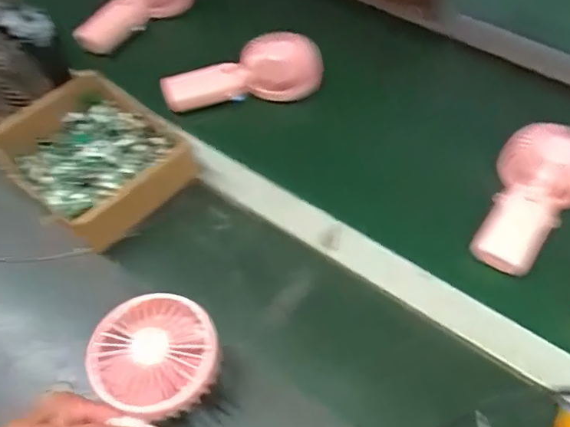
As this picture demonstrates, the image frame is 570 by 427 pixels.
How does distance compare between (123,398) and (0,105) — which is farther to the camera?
(0,105)

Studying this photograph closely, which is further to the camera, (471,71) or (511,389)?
(471,71)

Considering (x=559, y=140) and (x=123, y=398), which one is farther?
(x=559, y=140)

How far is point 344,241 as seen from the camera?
1.616ft

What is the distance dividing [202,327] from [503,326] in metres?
0.265

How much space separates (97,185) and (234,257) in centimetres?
15.6

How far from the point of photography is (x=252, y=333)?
16.84 inches

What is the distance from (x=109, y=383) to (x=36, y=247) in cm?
19.9

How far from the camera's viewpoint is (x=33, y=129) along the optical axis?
54.1 centimetres

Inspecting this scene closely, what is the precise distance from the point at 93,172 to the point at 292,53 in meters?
0.264

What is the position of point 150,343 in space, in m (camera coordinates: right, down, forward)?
(-0.098, 0.095, 0.362)

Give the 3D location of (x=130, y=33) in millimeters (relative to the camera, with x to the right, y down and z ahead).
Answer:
(-223, -258, 730)

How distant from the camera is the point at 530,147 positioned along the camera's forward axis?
512mm

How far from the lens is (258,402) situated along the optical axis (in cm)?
39.8

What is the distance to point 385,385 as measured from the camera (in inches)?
15.74

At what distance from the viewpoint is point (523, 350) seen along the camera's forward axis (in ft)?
1.379

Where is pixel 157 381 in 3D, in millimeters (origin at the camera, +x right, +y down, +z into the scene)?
(-90, 118, 348)

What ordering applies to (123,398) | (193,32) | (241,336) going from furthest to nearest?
(193,32), (241,336), (123,398)

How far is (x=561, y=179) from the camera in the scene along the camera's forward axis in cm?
50.6

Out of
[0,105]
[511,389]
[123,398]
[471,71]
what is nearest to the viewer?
[123,398]

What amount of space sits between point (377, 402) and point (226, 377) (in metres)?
0.124

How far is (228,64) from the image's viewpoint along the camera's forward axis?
61.2 centimetres

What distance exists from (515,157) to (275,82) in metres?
0.287
